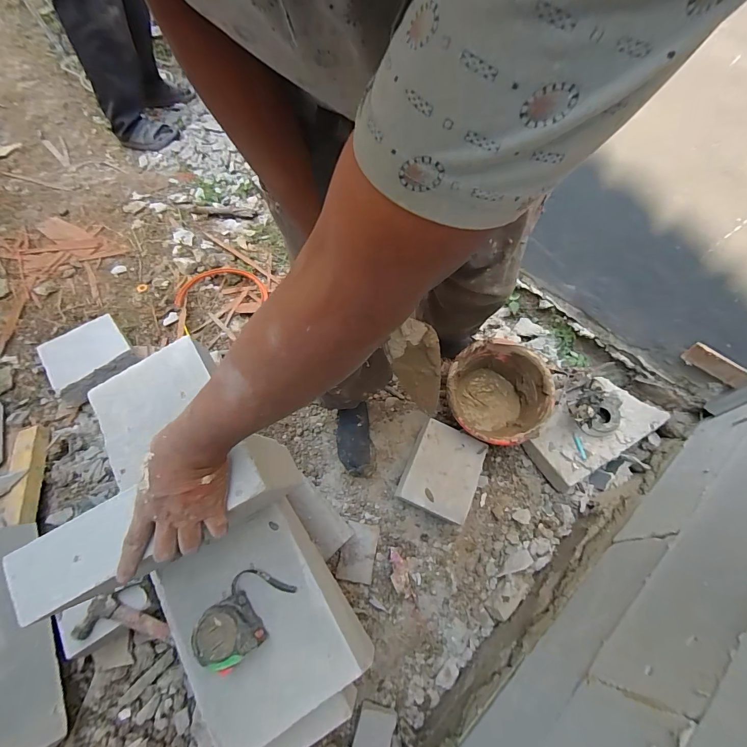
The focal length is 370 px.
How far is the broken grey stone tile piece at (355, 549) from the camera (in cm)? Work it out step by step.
Edge pixels: (362, 523), (353, 583)
Actual span ≈ 14.0 cm
Span in pixels = √((362 − 353)² + (583 − 523)²) = 61 px
Distance = focal length × actual span / span in pixels = 370 × 14.0 / 61 = 84.9 cm
